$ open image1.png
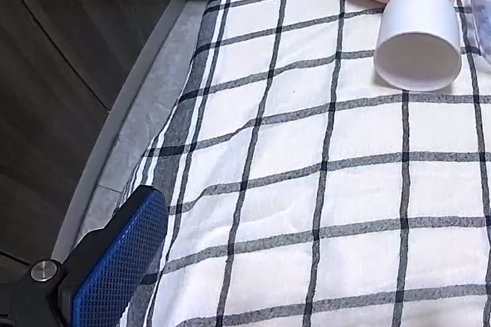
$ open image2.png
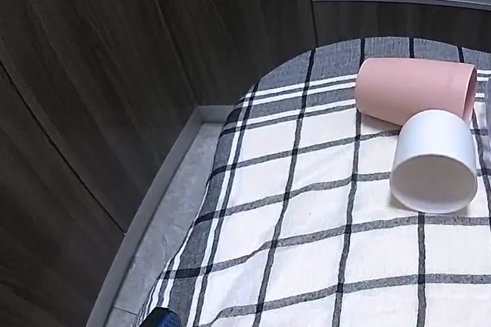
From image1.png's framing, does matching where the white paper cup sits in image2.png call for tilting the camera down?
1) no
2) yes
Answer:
1) no
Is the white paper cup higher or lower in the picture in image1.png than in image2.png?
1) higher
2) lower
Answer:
1) higher
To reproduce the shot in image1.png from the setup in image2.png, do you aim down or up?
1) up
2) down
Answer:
2) down
